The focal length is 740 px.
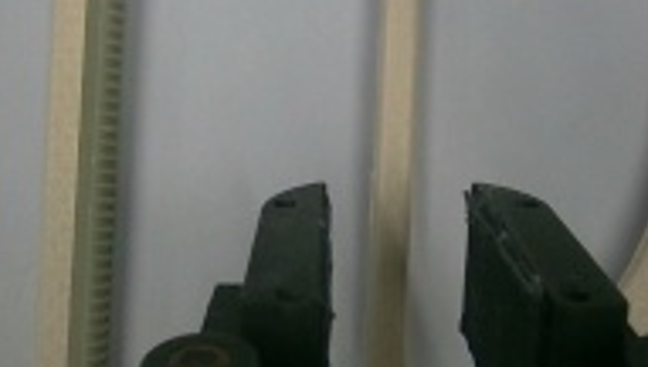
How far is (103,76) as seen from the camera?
0.420 ft

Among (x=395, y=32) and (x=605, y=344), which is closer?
(x=605, y=344)

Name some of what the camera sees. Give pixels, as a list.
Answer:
- hanger (398,49)

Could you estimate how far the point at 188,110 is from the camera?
12.8 centimetres

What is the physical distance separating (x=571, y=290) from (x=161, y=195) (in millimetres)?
75

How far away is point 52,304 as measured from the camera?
12.4 centimetres

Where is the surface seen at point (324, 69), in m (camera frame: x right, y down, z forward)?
(0.000, -0.019, 0.127)

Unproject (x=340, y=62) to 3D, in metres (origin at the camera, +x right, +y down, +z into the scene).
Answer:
(0.003, -0.021, 0.127)

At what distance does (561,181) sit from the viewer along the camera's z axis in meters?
0.12

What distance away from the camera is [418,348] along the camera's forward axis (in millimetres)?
110

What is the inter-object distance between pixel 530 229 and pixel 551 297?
15mm

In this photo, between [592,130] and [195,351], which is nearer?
[195,351]

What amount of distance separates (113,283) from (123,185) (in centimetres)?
1.7

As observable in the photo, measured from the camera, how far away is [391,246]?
10.6 centimetres

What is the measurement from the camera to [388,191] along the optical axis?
0.397ft

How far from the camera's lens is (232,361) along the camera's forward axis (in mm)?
65
